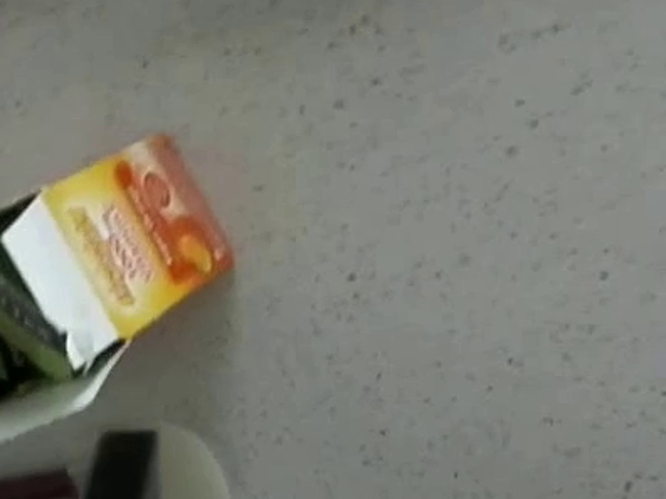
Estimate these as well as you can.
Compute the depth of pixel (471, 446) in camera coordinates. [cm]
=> It's about 54.8 centimeters away.
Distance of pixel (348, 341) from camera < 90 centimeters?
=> Yes
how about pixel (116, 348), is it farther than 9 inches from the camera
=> Yes
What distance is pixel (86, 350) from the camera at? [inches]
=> 17.7 inches, roughly.
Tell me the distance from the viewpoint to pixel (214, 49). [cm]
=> Close to 53.3 centimeters.
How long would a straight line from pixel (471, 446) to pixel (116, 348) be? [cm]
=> I get 17.1 centimeters.
